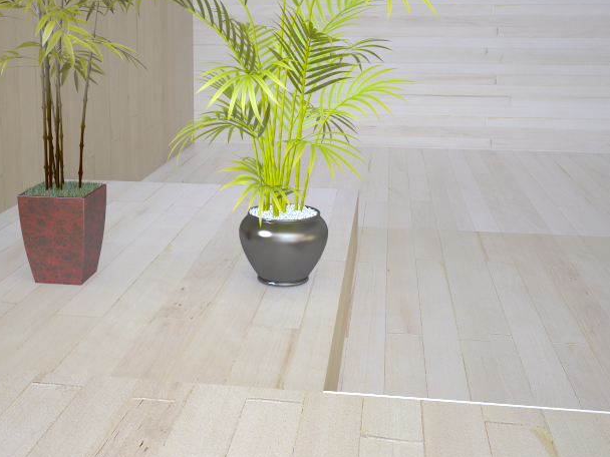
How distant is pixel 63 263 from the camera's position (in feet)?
8.23

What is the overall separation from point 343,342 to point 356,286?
60 centimetres

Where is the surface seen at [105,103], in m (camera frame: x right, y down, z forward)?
(-1.05, -0.66, 4.59)

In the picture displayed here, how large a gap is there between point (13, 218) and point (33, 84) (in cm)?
67

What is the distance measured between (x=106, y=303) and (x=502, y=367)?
3.89 ft

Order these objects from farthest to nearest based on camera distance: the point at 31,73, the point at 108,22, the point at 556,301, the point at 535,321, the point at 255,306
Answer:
1. the point at 108,22
2. the point at 31,73
3. the point at 556,301
4. the point at 535,321
5. the point at 255,306

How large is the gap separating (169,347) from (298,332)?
1.08 ft

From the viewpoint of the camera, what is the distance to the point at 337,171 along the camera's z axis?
5684 mm

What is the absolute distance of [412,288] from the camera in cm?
343

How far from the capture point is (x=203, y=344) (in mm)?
2130

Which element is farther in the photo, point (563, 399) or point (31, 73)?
point (31, 73)

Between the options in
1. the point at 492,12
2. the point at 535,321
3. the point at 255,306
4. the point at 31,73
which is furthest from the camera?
the point at 492,12

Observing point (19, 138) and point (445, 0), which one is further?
point (445, 0)

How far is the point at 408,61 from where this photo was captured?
6.48 metres

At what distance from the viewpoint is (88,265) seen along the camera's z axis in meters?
2.56

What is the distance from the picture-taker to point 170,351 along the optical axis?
208 cm

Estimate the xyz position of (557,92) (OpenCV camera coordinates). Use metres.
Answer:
(1.79, -0.97, 6.44)

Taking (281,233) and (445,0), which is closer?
(281,233)

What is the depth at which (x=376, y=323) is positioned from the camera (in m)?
3.06

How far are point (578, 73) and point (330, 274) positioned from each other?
14.2ft

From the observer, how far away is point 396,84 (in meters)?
6.53

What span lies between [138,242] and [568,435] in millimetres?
1673

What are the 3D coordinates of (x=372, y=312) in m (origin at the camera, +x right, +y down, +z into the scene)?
(0.23, 0.29, 3.16)
